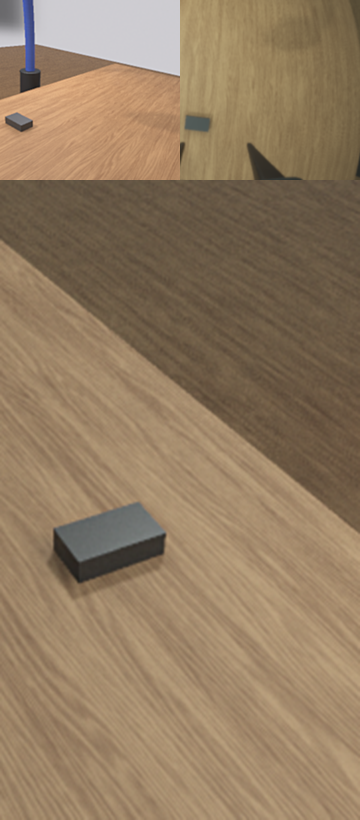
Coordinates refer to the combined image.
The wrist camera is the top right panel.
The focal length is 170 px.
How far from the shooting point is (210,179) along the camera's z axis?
0.413 metres

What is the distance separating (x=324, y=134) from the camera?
599 millimetres

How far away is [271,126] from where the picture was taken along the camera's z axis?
0.503 m

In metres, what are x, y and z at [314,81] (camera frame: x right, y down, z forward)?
(0.161, -0.027, 0.589)

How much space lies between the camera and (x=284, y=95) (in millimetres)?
529

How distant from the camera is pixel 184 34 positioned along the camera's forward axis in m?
0.403

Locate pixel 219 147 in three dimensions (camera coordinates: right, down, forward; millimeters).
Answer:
(-128, 162, 430)

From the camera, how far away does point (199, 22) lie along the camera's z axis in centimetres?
42.4

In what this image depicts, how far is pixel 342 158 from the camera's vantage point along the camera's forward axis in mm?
650

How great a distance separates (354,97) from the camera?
0.693 metres

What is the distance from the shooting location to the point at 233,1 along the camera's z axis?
475 mm

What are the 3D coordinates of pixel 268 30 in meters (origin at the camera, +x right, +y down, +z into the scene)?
(0.000, -0.190, 0.521)
